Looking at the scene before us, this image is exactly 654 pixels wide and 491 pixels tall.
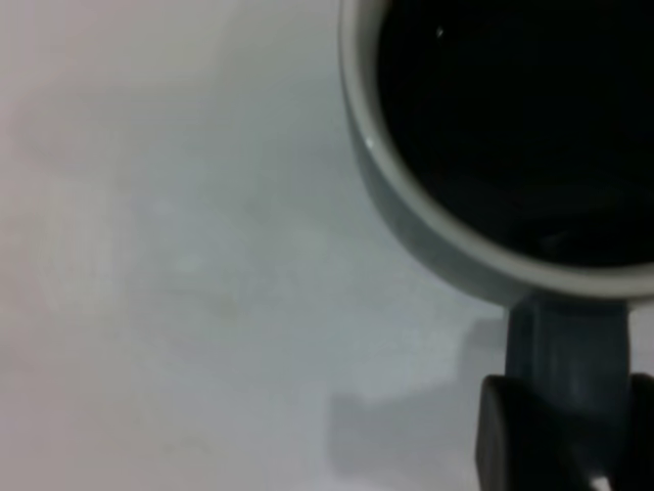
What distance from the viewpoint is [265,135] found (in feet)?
0.66

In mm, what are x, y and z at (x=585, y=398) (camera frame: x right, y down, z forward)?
(48, 27, 114)

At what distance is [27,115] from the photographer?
218 mm

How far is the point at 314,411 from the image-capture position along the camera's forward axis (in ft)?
0.63

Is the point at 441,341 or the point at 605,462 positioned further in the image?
the point at 441,341

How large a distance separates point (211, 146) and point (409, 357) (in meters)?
0.09

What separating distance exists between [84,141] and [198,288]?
0.07m

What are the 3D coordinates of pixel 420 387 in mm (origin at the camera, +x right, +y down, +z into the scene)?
(30, 41, 187)

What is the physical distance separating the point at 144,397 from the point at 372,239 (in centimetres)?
9.0

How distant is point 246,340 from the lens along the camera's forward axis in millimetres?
198

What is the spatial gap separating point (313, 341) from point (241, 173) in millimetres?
59

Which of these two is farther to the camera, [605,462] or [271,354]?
[271,354]

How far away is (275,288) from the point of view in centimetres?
19.7

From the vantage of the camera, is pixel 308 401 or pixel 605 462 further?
pixel 308 401

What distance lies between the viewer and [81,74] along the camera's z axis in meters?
0.21

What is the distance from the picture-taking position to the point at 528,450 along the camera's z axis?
0.315ft

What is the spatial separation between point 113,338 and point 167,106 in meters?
0.08

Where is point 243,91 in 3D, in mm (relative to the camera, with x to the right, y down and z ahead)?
(-25, -52, 202)

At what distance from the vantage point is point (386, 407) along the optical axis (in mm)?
189

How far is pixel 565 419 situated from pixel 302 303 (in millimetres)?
97

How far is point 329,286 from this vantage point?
19.4cm
